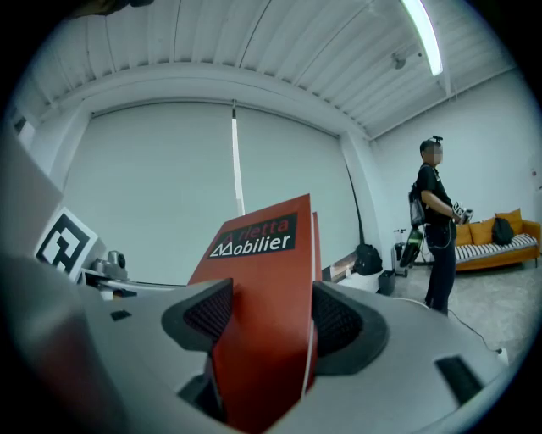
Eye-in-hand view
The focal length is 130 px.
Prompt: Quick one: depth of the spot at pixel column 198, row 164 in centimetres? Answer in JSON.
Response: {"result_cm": 86.0}

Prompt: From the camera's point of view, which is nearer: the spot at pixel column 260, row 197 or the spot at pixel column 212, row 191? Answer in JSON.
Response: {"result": "spot at pixel column 212, row 191"}

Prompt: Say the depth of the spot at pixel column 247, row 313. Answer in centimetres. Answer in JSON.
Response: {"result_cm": 8.1}

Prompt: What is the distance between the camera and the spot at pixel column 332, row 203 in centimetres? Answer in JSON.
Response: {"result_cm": 145.2}

